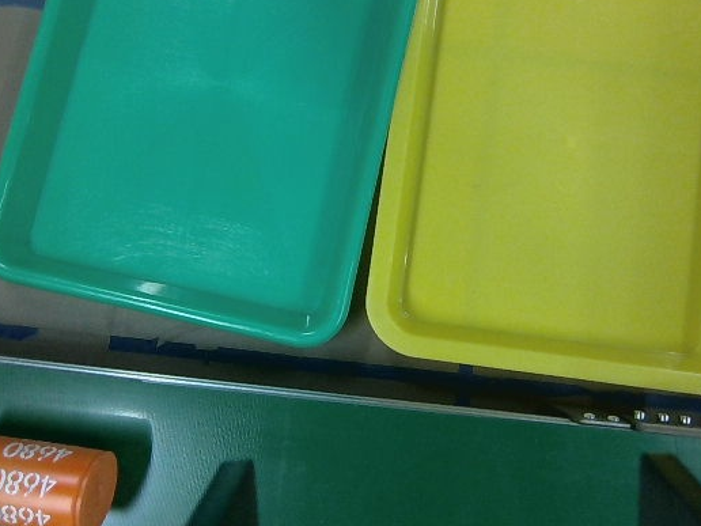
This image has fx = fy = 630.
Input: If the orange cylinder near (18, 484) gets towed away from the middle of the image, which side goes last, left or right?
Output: right
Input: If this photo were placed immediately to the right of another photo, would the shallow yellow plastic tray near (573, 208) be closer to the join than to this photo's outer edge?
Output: no
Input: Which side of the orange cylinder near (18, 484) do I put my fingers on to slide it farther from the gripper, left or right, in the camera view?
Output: right
